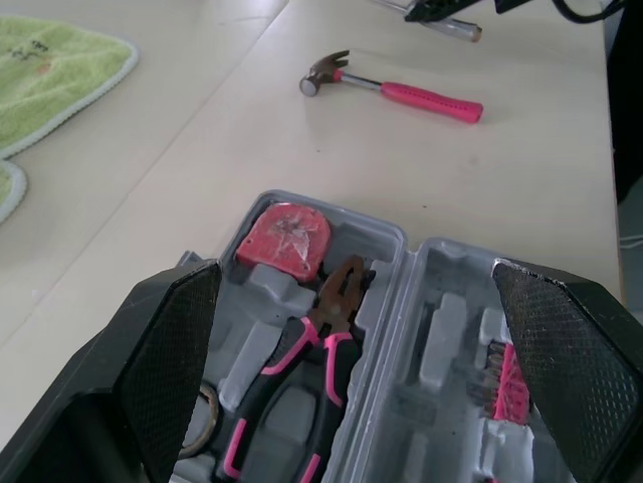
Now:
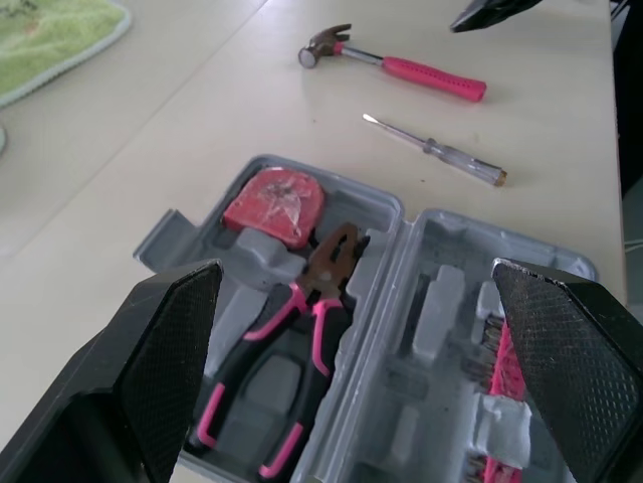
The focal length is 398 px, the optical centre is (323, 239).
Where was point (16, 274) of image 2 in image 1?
[45, 316]
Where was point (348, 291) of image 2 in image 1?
[356, 323]
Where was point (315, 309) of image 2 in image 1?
[327, 342]
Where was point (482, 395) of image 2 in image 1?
[487, 420]
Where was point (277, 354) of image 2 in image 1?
[293, 386]
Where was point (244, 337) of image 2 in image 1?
[262, 372]
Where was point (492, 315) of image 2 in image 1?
[494, 341]
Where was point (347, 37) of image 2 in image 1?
[345, 63]
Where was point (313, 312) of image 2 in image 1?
[325, 345]
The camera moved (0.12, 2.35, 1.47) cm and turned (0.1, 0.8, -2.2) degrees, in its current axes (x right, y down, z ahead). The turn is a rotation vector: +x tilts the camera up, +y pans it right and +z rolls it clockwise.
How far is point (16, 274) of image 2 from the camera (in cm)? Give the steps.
Match in image 1: (45, 316)
Lens distortion: small
Without the rotation = (45, 316) rotated by (-0.1, -0.8, 2.2) degrees = (34, 307)
Parallax in y = 307 − 274 = 33 px
Pixels from centre = 307 − 239 = 68 px
Depth = (focal length × move down − pixels from centre × move ahead) ÷ parallax = (398 × 2.35 − 68 × 1.47) ÷ 33 = (935.3 − 99.96) ÷ 33 = 835.34 ÷ 33 = 25.3 cm
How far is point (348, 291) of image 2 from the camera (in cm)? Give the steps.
Match in image 1: (356, 323)
Lens distortion: small
Without the rotation = (356, 323) rotated by (-0.1, -0.8, 2.2) degrees = (347, 325)
Parallax in y = 325 − 291 = 34 px
Pixels from centre = 325 − 239 = 86 px
Depth = (focal length × move down − pixels from centre × move ahead) ÷ parallax = (398 × 2.35 − 86 × 1.47) ÷ 34 = (935.3 − 126.42) ÷ 34 = 808.88 ÷ 34 = 23.8 cm
